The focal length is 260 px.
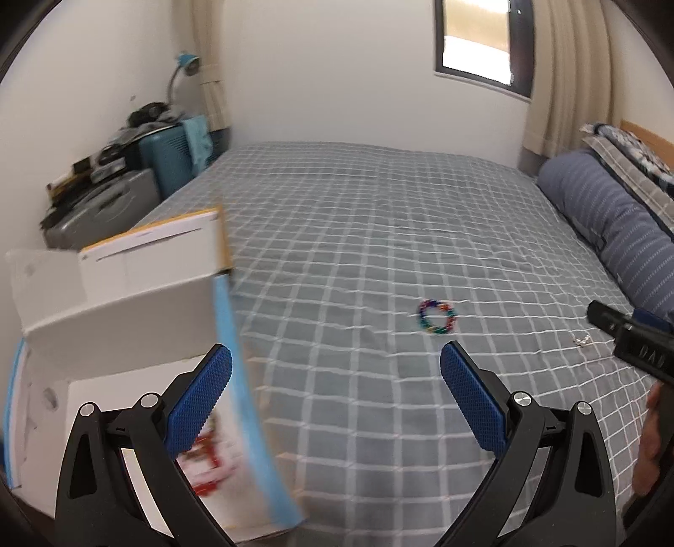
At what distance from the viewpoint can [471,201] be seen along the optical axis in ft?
2.435

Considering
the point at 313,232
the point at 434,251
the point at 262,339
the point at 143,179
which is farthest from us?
the point at 143,179

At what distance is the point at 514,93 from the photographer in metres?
0.742

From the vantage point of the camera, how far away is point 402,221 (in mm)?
618

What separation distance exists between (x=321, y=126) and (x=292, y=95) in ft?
0.685

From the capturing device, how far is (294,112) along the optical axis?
100.2 cm

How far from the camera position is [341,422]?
240 mm

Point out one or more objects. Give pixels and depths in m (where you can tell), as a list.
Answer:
- multicoloured bead bracelet (437, 317)
- white cardboard box (127, 303): 0.208 m

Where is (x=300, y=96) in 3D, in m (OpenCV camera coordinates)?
(-0.155, -0.808, 0.952)

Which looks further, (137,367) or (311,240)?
(311,240)

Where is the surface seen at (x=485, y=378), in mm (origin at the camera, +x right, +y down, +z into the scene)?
(54, 37, 77)

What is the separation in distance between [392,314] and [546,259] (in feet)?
1.601

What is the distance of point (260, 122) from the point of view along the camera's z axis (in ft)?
3.434

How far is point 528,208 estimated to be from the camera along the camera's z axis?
73.9 centimetres

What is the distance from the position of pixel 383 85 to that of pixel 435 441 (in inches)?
47.07

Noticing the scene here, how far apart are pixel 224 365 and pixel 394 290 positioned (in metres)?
0.339

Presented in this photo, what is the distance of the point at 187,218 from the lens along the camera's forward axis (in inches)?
16.46

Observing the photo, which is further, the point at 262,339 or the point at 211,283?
the point at 262,339
